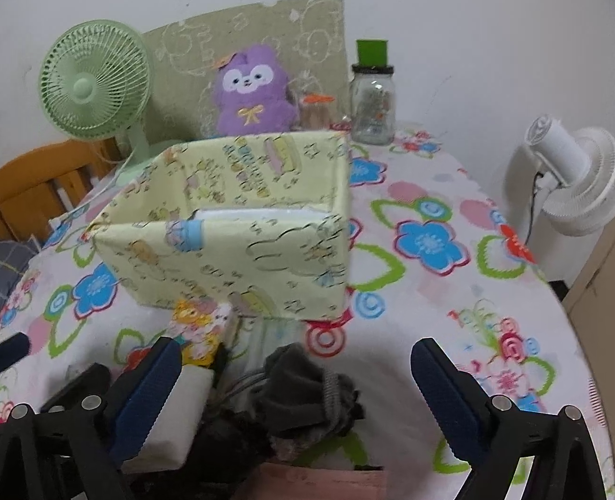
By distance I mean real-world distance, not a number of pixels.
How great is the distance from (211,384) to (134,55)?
0.44 metres

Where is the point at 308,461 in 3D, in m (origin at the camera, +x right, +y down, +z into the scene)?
(0.002, 0.128, 0.142)

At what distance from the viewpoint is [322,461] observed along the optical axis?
14.2 cm

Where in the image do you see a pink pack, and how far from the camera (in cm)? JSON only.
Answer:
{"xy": [311, 496], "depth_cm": 11.9}

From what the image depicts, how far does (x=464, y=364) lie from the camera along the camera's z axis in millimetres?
179

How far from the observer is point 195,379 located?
14.2 cm

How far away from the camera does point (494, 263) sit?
0.820 feet

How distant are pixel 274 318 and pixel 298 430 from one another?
106mm

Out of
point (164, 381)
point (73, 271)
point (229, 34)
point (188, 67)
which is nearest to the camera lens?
point (164, 381)

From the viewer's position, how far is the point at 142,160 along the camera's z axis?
1.584ft

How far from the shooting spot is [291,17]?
42.6cm

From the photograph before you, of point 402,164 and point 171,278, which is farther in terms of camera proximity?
point 402,164

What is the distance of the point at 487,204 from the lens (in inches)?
12.86

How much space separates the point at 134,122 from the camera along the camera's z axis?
43.2 centimetres

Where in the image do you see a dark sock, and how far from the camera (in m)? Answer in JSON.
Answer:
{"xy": [308, 399], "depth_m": 0.135}

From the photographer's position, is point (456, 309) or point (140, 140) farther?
point (140, 140)

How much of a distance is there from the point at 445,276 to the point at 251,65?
18.31 inches

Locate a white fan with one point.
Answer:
(576,181)

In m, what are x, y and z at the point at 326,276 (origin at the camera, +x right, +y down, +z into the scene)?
(0.012, 0.016, 0.180)

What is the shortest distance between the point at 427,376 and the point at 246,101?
474 millimetres
